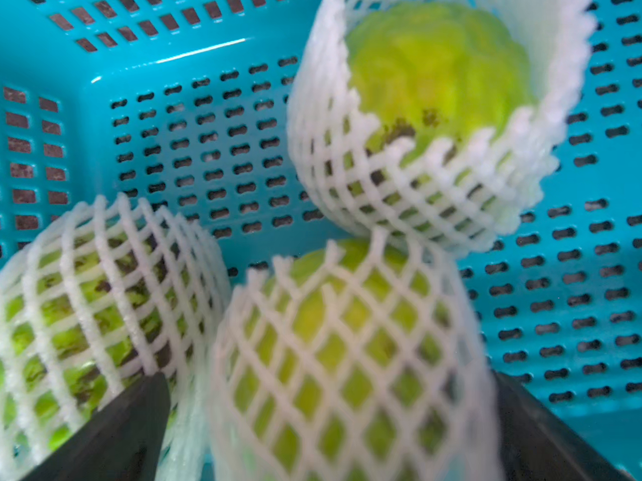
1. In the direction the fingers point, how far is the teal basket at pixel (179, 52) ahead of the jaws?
4.9 inches
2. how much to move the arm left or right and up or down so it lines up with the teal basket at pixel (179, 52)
left 2.9 inches, up 3.0 inches
